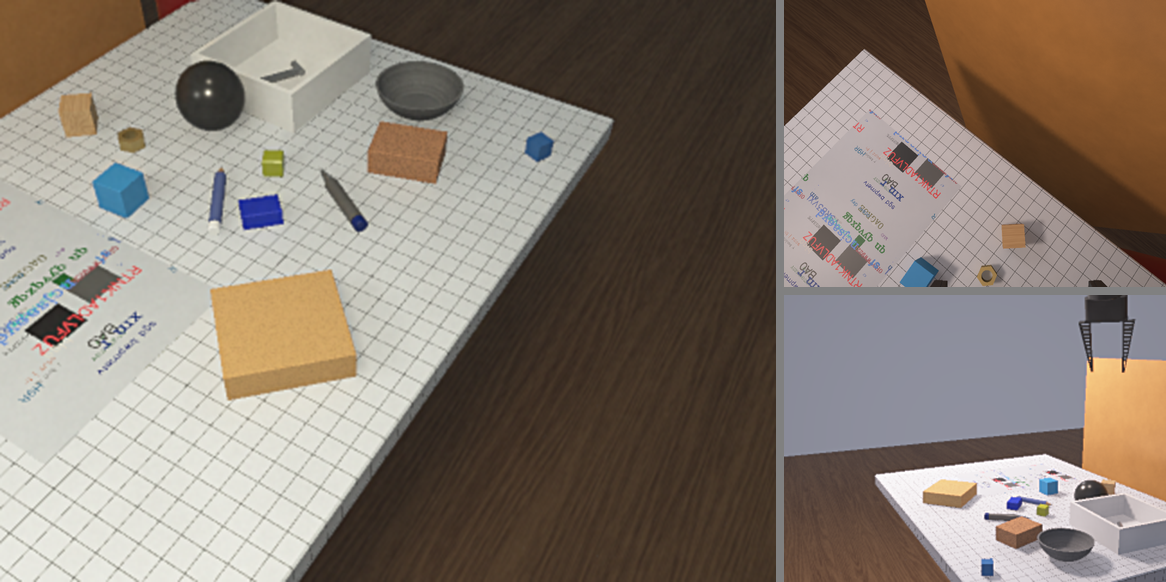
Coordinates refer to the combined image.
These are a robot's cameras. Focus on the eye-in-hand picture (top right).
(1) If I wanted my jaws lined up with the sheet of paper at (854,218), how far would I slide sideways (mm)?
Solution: 234 millimetres left
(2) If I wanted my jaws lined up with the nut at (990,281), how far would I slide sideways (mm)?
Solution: 20 millimetres left
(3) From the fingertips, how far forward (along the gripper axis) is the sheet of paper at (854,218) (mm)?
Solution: 290 millimetres
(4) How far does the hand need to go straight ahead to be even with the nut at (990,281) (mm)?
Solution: 248 millimetres
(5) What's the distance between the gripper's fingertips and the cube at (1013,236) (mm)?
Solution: 271 millimetres
